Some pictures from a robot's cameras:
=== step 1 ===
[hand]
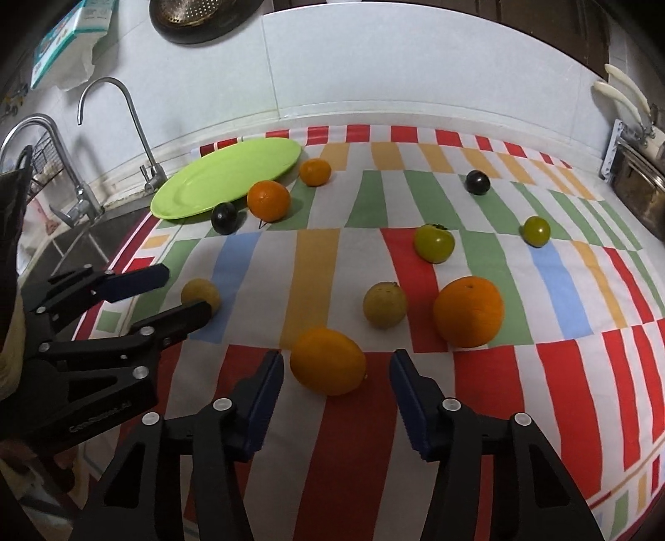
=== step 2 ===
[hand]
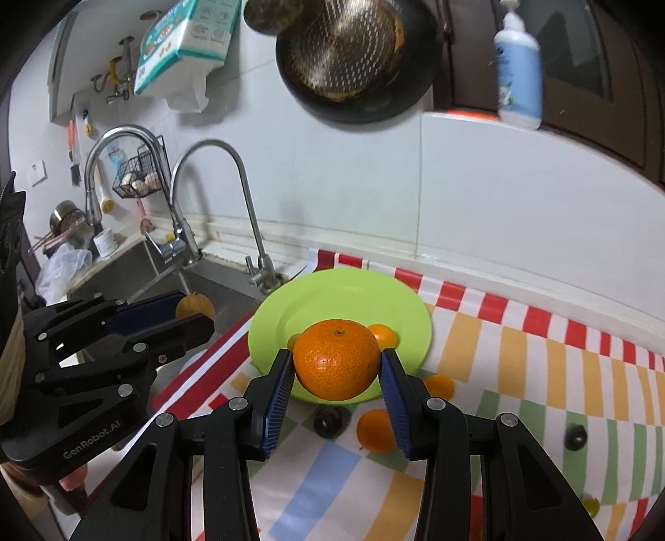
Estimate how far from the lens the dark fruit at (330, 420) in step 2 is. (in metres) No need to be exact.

About 0.20 meters.

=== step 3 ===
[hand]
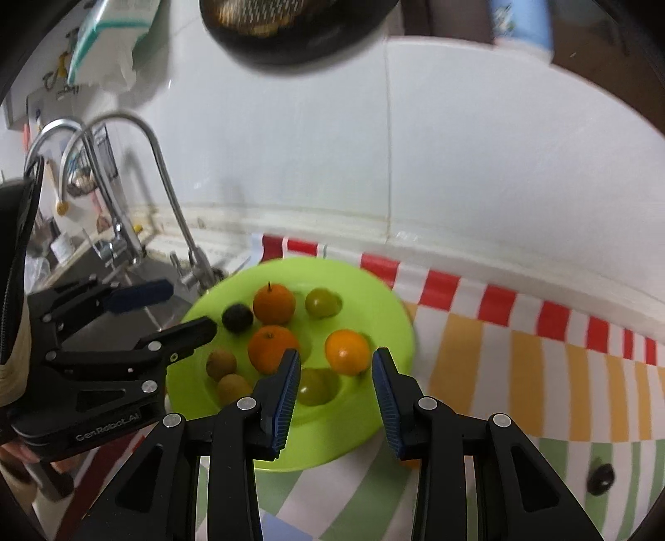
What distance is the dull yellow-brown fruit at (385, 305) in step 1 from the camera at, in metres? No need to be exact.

0.13 meters from the camera.

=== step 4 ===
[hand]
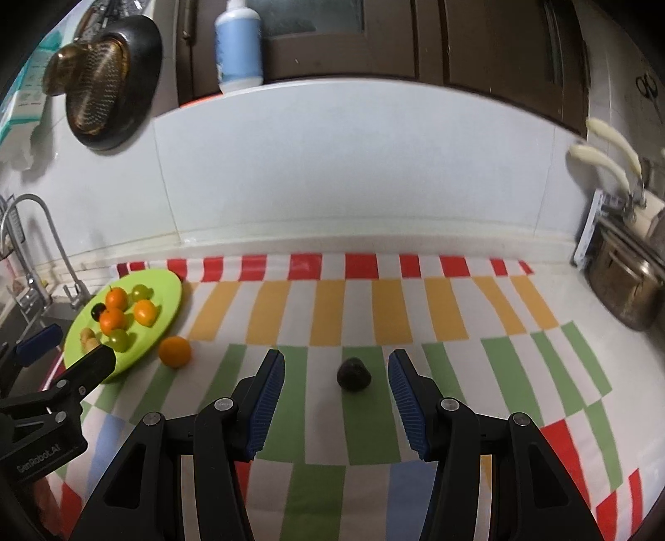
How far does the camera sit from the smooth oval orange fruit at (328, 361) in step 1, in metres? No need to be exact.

The smooth oval orange fruit at (328, 361) in step 1 sits about 0.11 meters away.

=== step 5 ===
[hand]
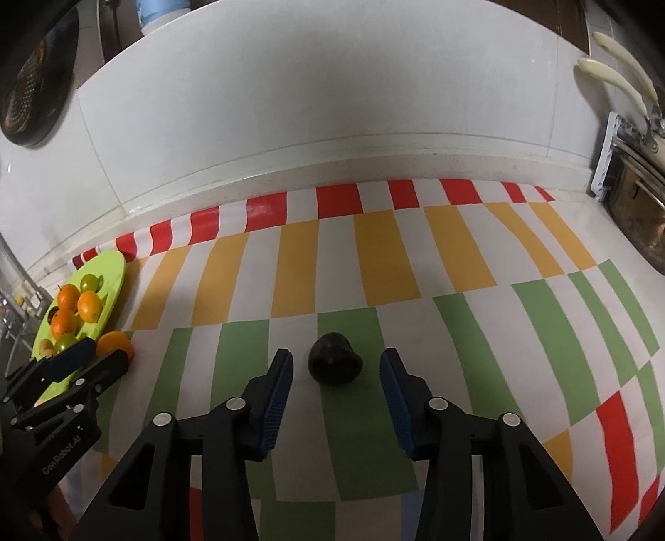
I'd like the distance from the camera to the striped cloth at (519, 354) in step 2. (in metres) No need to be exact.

0.25 meters or so.

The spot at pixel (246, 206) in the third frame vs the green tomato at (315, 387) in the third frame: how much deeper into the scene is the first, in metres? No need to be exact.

Roughly 0.16 meters farther from the camera.

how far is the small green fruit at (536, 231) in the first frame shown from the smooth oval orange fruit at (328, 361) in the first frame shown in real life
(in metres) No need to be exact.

approx 0.20 meters

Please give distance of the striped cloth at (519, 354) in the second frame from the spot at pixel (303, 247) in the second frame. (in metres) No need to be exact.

Around 0.38 meters, point to point.

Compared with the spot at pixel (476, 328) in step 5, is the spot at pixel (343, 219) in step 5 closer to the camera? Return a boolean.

False

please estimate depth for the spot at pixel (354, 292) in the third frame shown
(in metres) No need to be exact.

0.24 meters or so.

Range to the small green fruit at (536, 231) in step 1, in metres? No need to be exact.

0.17 meters from the camera.

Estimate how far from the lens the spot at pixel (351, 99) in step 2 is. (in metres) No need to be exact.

It's 0.24 meters away.

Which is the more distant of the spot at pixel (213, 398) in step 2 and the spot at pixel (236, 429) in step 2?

Farther: the spot at pixel (213, 398) in step 2

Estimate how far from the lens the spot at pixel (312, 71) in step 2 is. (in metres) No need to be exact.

Depth: 0.23 meters.

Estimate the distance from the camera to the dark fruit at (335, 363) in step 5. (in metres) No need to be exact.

It's about 0.12 meters away.

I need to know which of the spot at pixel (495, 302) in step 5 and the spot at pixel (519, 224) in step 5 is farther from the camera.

My answer is the spot at pixel (519, 224) in step 5.

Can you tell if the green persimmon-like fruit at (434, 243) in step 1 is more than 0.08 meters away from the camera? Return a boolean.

True

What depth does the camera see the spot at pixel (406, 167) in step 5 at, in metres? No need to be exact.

Roughly 0.24 meters.

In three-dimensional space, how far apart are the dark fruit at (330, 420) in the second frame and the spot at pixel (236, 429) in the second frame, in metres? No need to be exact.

About 0.16 meters.

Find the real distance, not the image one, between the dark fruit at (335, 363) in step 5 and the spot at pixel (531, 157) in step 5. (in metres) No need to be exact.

approx 0.34 meters

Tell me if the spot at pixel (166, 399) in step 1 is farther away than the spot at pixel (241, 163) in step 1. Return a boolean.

False

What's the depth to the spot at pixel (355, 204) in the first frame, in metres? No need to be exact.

Its depth is about 0.23 meters.

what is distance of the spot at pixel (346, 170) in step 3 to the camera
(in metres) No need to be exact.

Roughly 0.24 meters.

